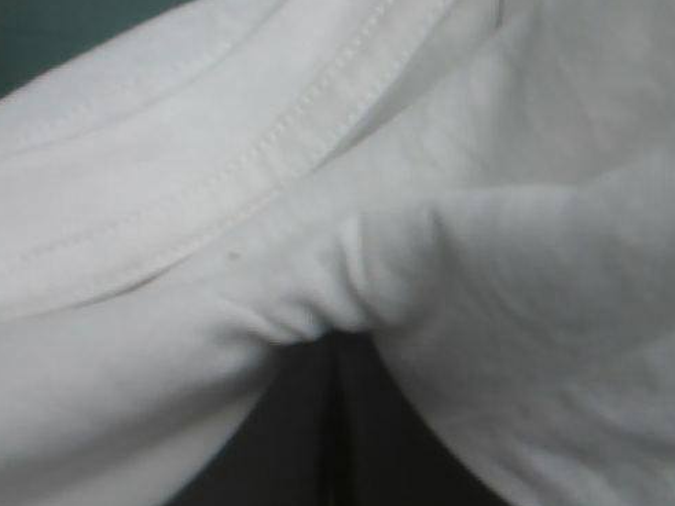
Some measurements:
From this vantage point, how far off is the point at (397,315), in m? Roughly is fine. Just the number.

0.12

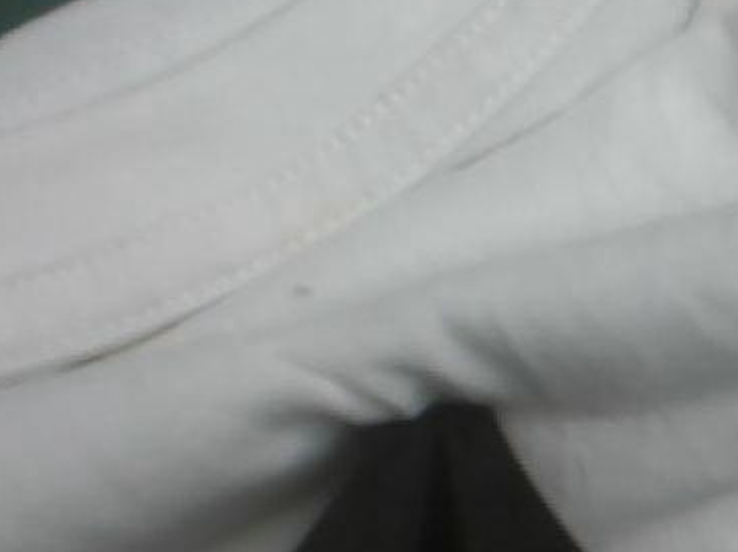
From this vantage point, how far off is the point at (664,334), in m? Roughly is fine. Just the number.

0.11

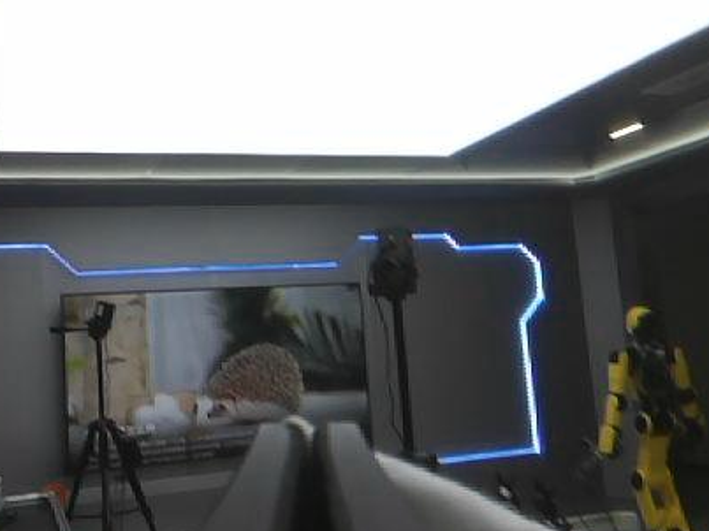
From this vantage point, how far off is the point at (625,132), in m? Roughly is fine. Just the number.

6.01

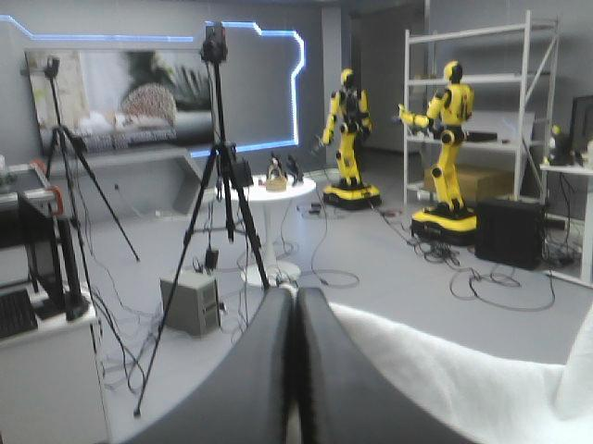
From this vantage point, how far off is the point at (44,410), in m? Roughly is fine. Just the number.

1.81

